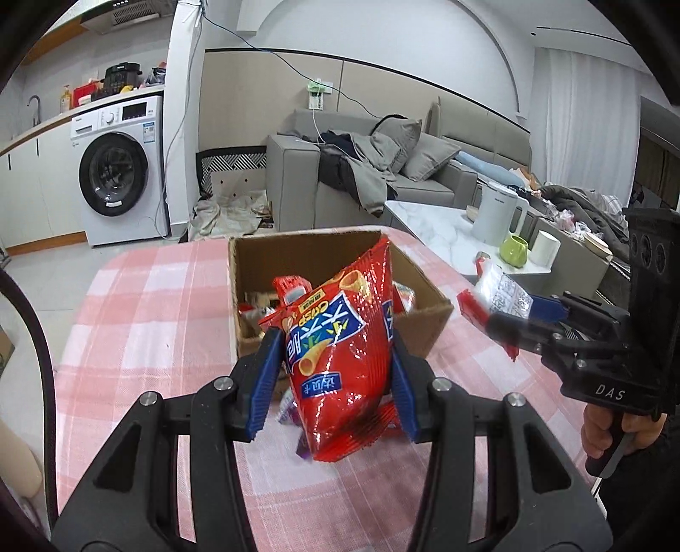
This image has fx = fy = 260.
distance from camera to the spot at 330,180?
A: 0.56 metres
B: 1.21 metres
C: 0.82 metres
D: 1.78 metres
D

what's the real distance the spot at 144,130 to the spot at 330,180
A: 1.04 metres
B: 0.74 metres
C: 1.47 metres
C

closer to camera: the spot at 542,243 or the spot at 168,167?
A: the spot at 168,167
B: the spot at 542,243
B

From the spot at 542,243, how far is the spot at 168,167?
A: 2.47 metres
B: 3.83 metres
A

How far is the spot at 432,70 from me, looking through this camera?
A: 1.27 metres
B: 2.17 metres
B

